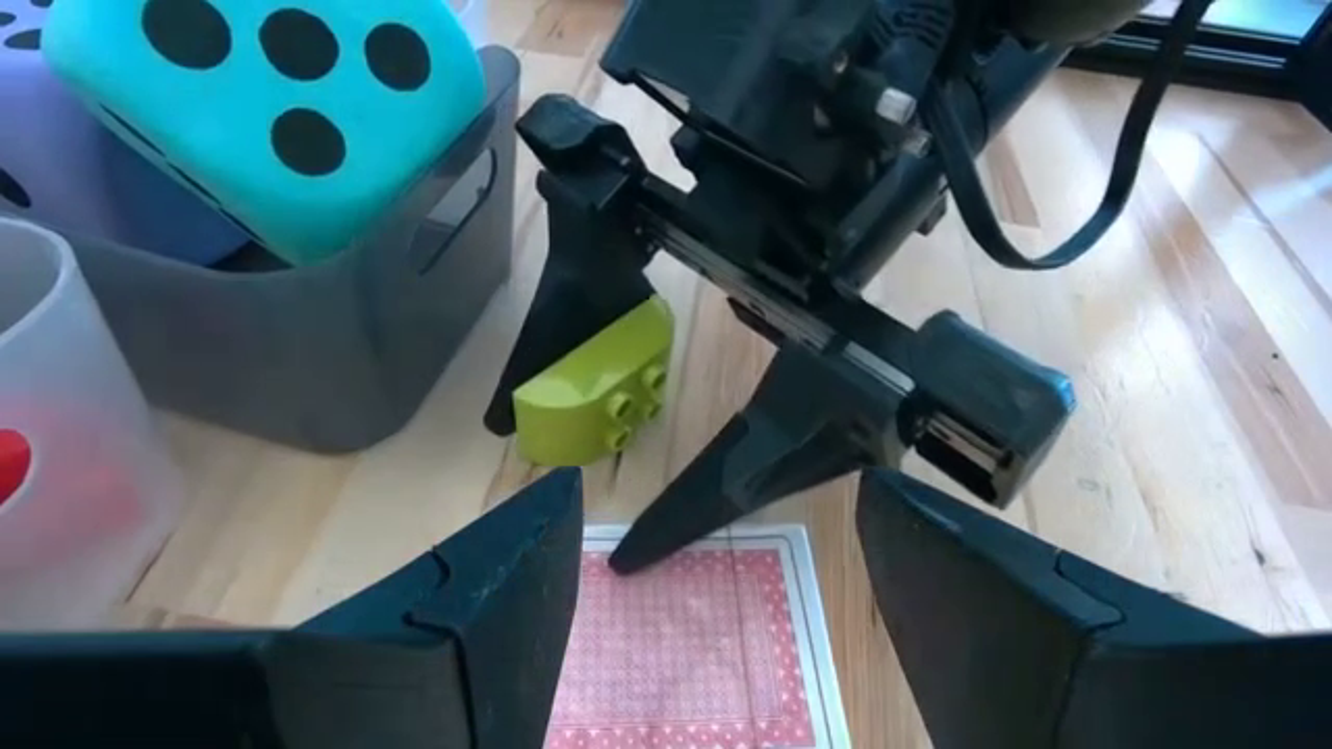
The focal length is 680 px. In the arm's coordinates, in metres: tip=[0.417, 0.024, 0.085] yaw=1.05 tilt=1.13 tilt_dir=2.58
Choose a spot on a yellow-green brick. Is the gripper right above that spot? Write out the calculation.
Yellow-green brick: pixel (594, 383)
Going straight down, the gripper lands at: (685, 704)
Gap right in the picture ≈ -0.029 m
Gap up in the picture ≈ 0.081 m
Picture right, in the arm's axes = (cos(yaw), sin(yaw)) = (cos(1.05), sin(1.05)) = (0.498, 0.867)
Picture up, in the arm's axes = (-sin(yaw), cos(yaw)) = (-0.867, 0.498)
Move = gap right · picture right + gap up · picture up = -0.029 · (0.498, 0.867) + 0.081 · (-0.867, 0.498) = (-0.085, 0.015) m
Goal = tip + move = (0.417, 0.024) + (-0.085, 0.015) = (0.332, 0.039) m
Length of the move = √((-0.085)² + 0.015²) = 0.086 m
Lined up (within 0.02 m)? 0.086 ≥ 0.02, so no
